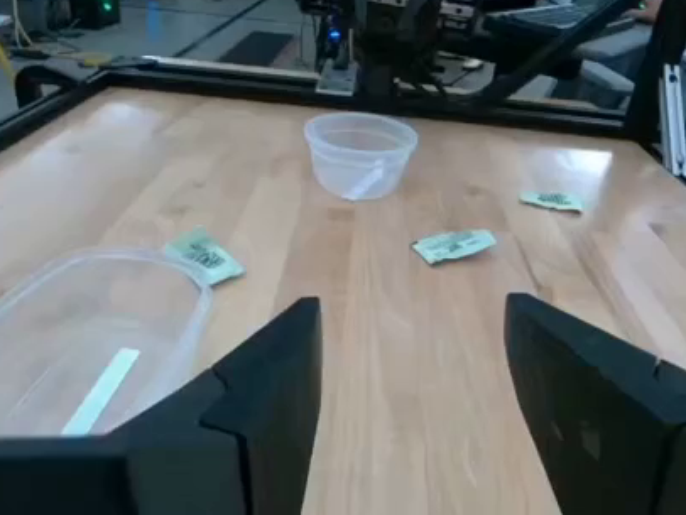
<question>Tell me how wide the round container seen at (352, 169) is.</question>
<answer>3.5 in</answer>
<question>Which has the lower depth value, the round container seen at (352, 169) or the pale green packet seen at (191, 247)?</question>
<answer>the pale green packet</answer>
